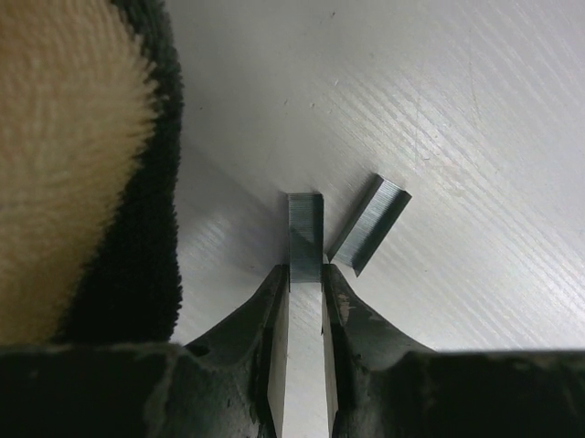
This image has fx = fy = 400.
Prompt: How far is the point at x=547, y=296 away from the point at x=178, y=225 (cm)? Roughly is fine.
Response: 15 cm

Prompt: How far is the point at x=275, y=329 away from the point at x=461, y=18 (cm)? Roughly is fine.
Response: 11 cm

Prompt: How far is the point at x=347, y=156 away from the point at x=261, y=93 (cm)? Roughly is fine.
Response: 4 cm

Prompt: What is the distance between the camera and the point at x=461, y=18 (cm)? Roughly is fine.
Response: 12 cm

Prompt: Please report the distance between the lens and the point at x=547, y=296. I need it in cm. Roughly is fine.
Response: 16 cm

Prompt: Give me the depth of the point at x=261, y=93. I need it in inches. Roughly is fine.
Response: 5 in

